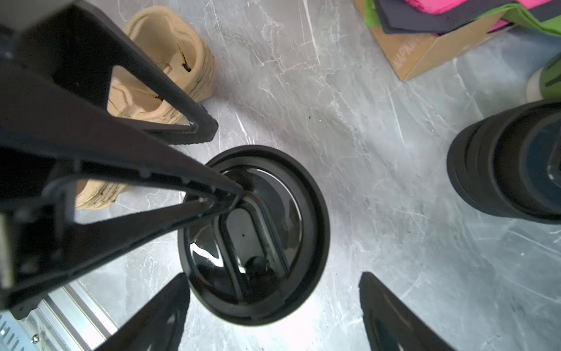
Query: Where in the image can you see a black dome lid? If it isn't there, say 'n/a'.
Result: (255, 234)
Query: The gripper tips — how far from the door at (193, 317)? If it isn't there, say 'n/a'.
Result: n/a
